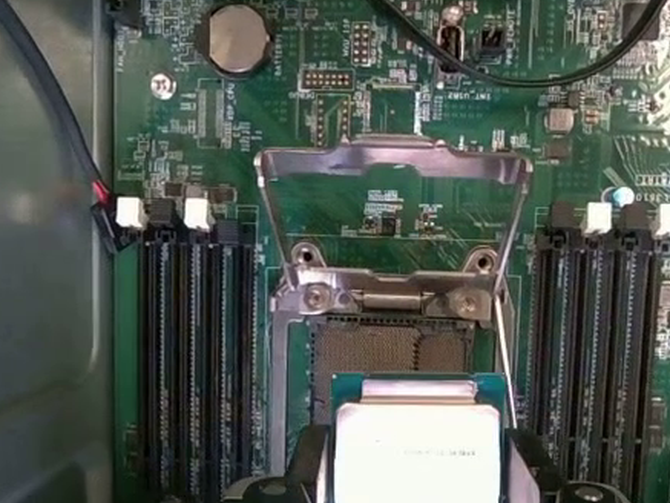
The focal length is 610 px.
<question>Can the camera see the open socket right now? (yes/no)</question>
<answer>yes</answer>
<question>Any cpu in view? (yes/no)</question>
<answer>yes</answer>
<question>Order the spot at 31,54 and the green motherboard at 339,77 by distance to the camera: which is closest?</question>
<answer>the spot at 31,54</answer>
